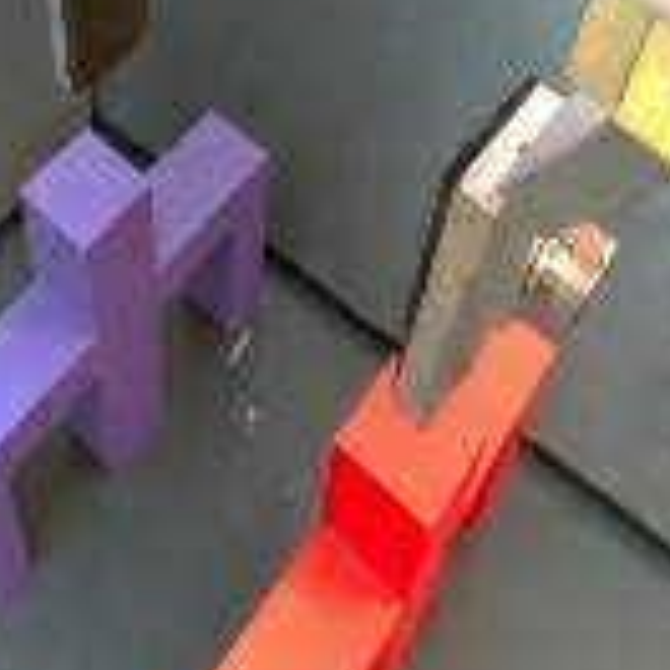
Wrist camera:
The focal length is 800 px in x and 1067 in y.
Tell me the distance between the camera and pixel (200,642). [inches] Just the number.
11.2

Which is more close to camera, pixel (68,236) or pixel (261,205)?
pixel (68,236)

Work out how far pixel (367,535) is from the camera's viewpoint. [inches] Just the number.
8.9

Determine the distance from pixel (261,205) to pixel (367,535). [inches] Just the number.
5.3

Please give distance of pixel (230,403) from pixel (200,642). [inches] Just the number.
3.2

